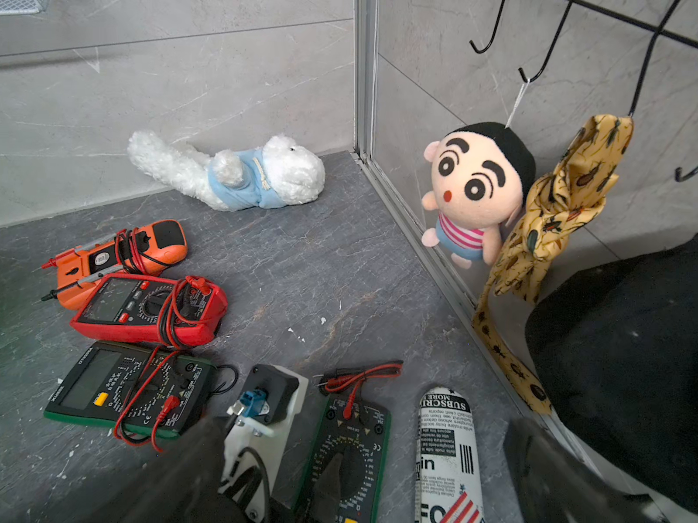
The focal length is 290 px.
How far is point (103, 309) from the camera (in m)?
0.37
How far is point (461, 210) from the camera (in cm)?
33.1
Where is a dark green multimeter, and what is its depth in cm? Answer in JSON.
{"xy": [96, 387], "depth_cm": 33.5}
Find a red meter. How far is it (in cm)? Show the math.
Pixel: (137, 307)
Edges: (85, 301), (222, 316)
Apparent span = √((222 − 85)² + (316 − 301)²) = 138 px
Real span ≈ 17.5 cm
Distance from the camera = focal length × real span / apparent span = 290 × 17.5 / 138 = 36.8 cm
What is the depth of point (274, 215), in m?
0.55
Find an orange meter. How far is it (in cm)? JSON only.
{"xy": [140, 251], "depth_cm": 43.2}
